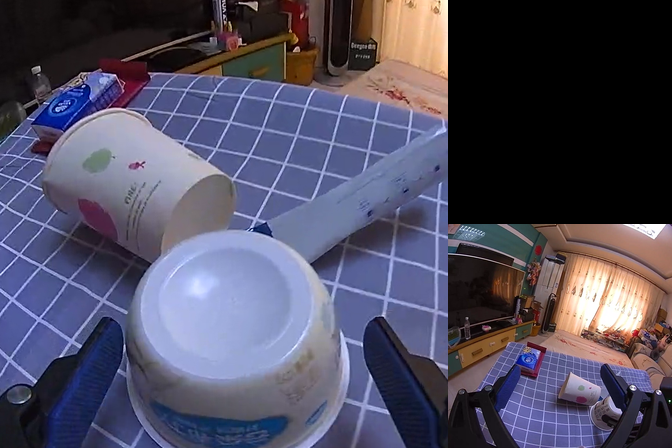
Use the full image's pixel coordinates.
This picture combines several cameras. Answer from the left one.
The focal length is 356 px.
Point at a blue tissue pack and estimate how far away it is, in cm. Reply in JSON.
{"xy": [79, 98], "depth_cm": 28.7}
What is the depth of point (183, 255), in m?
0.120
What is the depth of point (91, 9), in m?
1.200
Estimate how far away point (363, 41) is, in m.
2.126
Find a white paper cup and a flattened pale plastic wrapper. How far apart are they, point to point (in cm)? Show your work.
White paper cup: at (131, 193), depth ~ 16.1 cm
Flattened pale plastic wrapper: at (367, 199), depth ~ 17.7 cm
Difference in the image plane ~ 11.8 cm
Depth difference = 17.7 - 16.1 = 1.6 cm
Total distance = sqrt(difference in the image plane**2 + depth difference**2) = sqrt(11.8**2 + 1.6**2) = 11.9 cm
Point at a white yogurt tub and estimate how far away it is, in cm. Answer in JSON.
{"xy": [234, 344], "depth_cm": 9.9}
